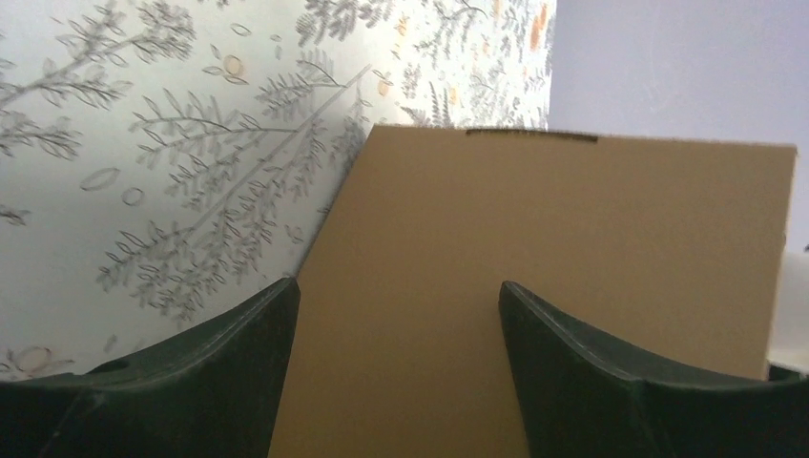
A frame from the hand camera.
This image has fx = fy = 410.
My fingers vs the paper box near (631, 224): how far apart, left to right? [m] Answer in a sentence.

The left/right gap between the gripper fingers and the paper box near (631, 224) measures 0.079 m right.

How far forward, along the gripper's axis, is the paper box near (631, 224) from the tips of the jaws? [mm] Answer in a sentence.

The axial distance from the jaws to the paper box near (631, 224) is 11 mm.

